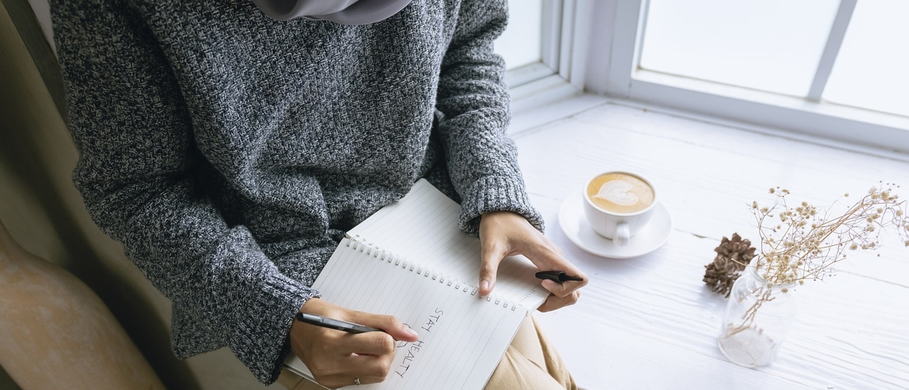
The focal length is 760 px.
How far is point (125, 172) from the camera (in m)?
0.742
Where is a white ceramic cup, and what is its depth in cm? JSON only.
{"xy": [617, 219], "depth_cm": 101.3}
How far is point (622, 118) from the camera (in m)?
1.322
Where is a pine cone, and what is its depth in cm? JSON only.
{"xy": [728, 264], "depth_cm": 100.5}
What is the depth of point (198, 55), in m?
0.697
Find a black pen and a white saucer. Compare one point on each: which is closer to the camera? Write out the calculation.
Black pen: pixel (333, 324), depth: about 72.6 cm
White saucer: pixel (606, 245), depth: about 106.4 cm
Comparison: 72.6 < 106.4
Answer: black pen
